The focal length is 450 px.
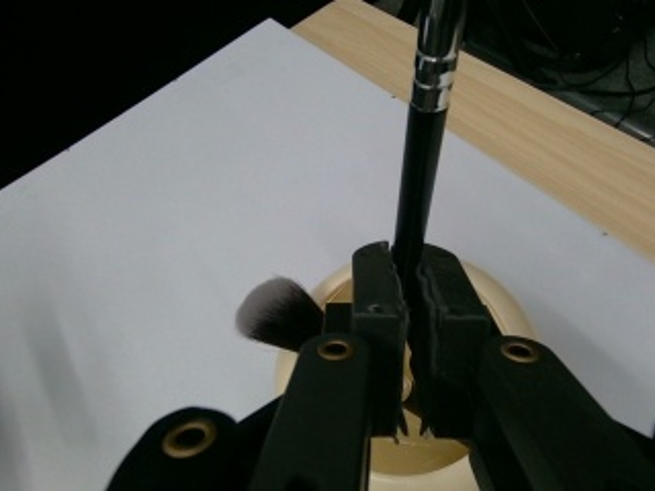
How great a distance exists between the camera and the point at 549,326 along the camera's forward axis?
0.25 metres

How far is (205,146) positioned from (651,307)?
35.7 centimetres

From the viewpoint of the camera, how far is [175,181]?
1.286 ft

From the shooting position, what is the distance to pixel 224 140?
0.40 meters

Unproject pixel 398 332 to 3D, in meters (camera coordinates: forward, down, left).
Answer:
(0.078, 0.015, -0.013)

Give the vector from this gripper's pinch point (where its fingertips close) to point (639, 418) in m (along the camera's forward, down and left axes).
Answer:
(0.099, 0.080, -0.139)

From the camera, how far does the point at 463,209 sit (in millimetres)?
300

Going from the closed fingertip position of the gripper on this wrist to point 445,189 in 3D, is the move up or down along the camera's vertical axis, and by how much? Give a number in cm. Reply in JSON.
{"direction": "up", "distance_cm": 4.7}

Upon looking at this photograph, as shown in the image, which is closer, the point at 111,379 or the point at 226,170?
the point at 111,379

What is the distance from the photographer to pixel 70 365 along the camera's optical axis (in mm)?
320

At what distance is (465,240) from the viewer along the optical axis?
28.7 cm

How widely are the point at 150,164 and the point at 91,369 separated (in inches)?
7.32

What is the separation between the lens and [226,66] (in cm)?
46.3

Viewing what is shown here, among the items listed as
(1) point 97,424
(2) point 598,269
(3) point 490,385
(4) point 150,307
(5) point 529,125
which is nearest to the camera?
(3) point 490,385

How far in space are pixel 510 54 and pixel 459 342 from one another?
4.953 ft

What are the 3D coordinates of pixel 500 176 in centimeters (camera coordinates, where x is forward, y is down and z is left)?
(30.7, -4.9, -12.3)

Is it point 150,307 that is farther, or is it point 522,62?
point 522,62

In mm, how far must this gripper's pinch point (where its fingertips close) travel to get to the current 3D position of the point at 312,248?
206

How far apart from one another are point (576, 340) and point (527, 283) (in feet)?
0.14

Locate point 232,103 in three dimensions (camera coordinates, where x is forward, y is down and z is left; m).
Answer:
(0.428, -0.135, 0.090)

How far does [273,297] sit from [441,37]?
0.346 ft

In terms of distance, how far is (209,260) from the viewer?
33.5cm

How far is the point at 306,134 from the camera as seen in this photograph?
37.9 cm

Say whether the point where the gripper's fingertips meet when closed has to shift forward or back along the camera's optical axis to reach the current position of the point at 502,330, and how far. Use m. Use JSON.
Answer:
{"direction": "forward", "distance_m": 0.048}

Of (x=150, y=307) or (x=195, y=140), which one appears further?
(x=195, y=140)

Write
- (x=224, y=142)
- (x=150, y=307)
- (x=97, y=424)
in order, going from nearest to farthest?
(x=97, y=424), (x=150, y=307), (x=224, y=142)

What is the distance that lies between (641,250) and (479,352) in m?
0.27
